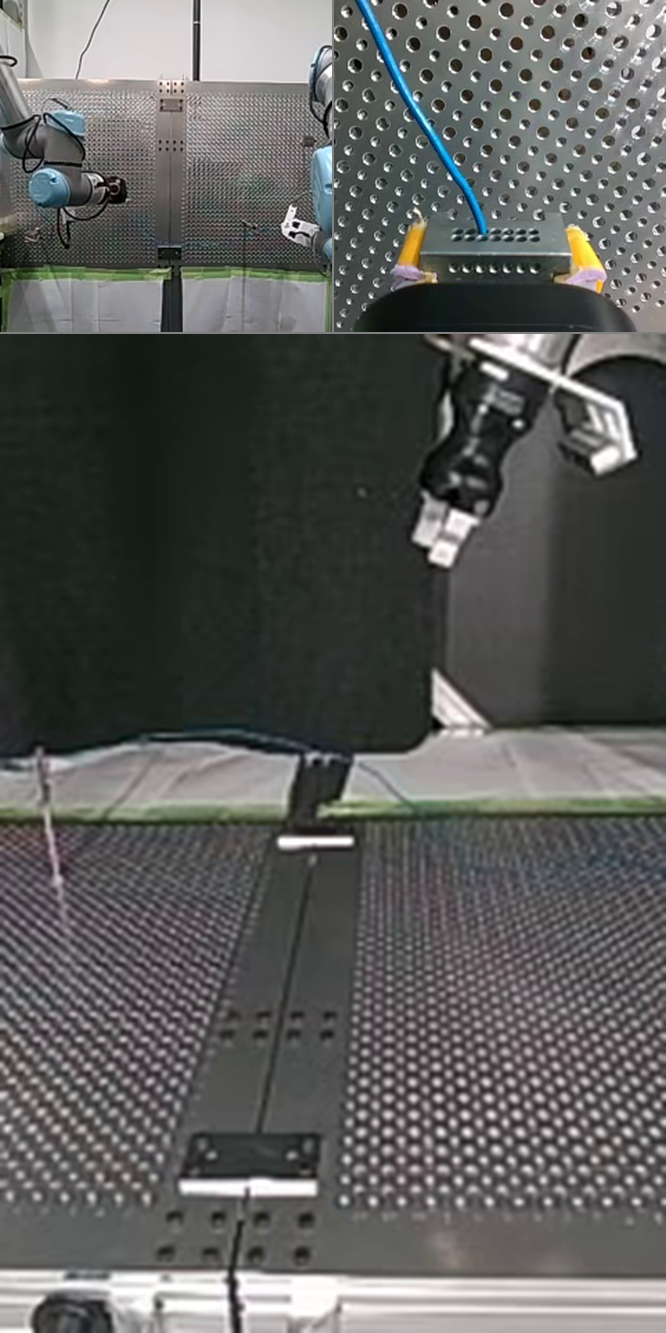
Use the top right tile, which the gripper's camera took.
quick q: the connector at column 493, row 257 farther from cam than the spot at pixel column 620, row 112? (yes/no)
no
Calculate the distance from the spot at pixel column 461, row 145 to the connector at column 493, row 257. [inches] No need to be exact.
It's about 7in.
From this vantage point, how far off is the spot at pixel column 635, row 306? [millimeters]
I'd estimate 348mm.
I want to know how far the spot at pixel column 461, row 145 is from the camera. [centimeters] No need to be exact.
The depth is 29cm.
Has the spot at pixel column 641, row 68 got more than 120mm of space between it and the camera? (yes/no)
yes
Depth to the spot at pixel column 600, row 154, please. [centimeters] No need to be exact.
The spot at pixel column 600, row 154 sits about 29cm away.
